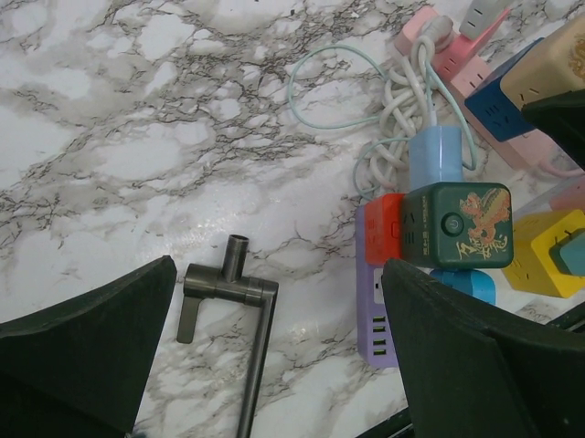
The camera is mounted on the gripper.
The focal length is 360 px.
Which is nearest the camera out of the point at column 376, row 342 and the point at column 420, row 254?
The point at column 420, row 254.
Camera-to-point at column 207, row 238 range? In inches, please.
Approximately 14.0 inches.
Depth to the point at column 202, row 60, please. In inches, please.
Approximately 14.3 inches.
Is the camera more than 10 inches away from the point at column 180, row 130? Answer yes or no.
Yes.
Can you tell how far the point at column 253, row 188 is from the camera? In inches, please.
Approximately 14.3 inches.
